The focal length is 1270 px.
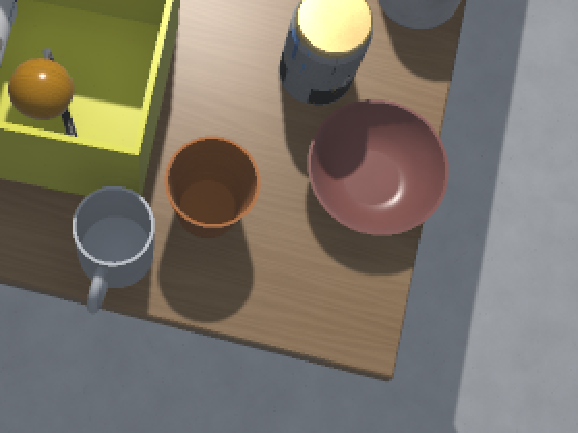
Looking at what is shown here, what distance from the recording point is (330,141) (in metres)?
1.272

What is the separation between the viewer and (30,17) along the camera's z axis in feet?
4.227

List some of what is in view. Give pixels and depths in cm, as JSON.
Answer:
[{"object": "bowl", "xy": [378, 166], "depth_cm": 128.7}]

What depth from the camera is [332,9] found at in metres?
1.178

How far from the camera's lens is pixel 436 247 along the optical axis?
6.894ft

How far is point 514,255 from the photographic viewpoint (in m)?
2.112

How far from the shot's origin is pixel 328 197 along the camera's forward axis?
1.257 meters

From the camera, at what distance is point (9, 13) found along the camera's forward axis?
1.214m
